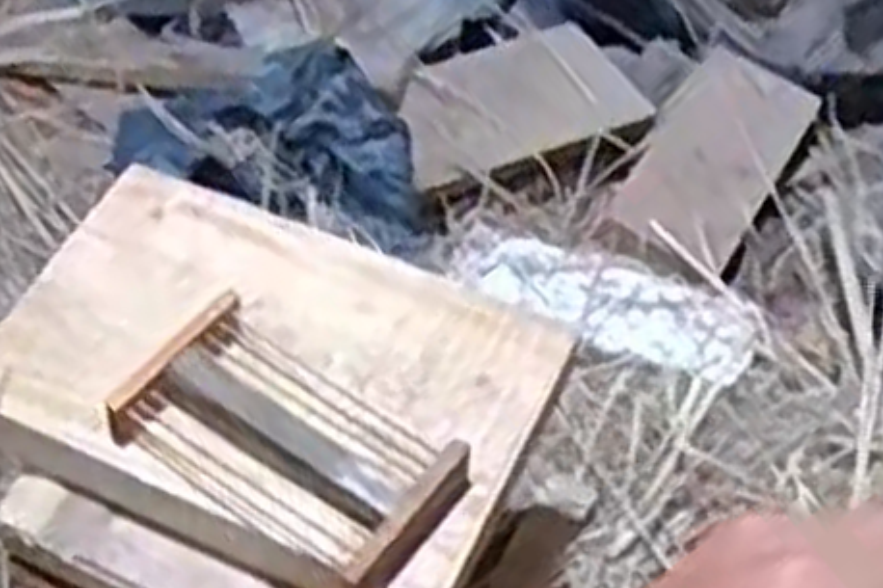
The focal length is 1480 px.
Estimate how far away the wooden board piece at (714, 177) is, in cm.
118.6
